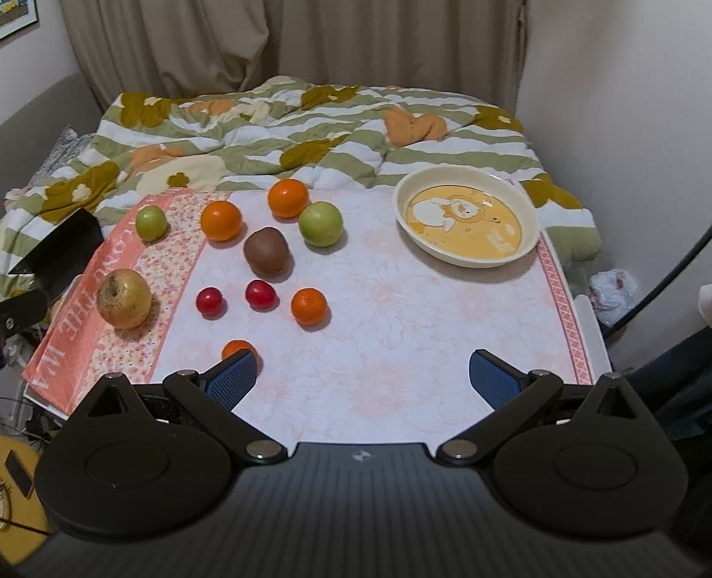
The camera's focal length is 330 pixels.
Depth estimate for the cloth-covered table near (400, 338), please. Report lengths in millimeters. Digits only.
334
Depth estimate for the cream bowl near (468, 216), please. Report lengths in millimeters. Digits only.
436
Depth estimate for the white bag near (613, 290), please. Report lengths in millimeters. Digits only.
666
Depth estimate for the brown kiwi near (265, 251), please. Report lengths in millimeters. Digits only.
367
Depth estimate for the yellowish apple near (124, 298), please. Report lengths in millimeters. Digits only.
305
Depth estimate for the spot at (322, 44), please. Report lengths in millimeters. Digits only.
1195
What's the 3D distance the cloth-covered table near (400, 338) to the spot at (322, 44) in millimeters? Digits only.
1435
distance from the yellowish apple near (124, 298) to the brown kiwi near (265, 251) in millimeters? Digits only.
174
